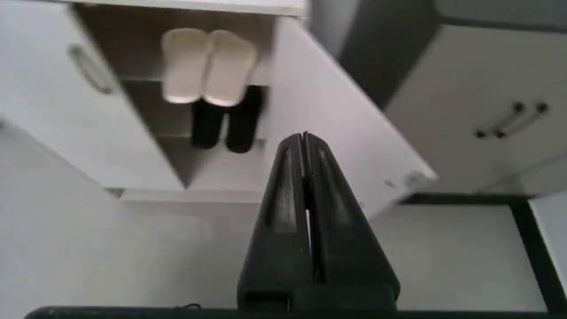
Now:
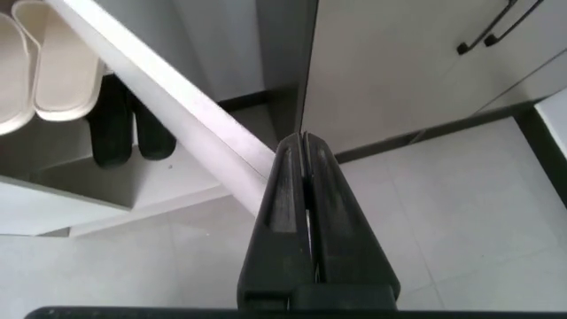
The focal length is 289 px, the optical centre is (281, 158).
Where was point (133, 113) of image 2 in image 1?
[226, 115]
